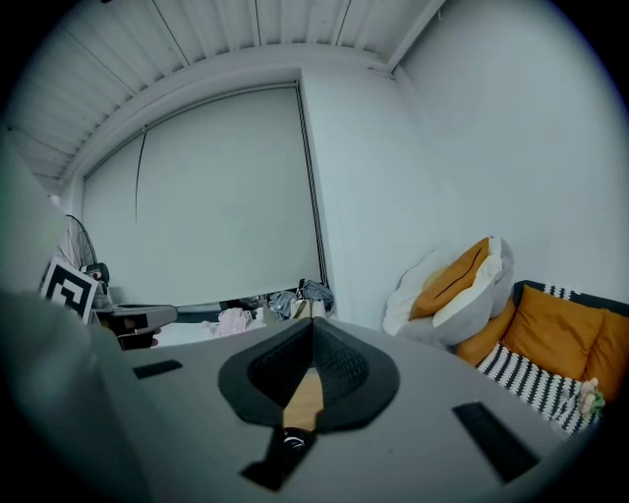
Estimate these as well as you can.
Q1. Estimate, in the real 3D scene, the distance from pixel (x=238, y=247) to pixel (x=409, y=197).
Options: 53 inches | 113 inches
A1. 53 inches

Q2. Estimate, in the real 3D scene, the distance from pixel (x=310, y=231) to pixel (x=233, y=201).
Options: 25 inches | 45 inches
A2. 25 inches

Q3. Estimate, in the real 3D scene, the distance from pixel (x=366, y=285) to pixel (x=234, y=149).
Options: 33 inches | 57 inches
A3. 57 inches

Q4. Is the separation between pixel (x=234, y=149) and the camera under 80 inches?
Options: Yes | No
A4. Yes

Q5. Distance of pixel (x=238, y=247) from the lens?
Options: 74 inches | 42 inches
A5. 42 inches

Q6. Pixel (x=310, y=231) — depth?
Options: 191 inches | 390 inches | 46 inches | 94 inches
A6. 46 inches

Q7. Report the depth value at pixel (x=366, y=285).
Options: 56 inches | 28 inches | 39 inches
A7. 39 inches

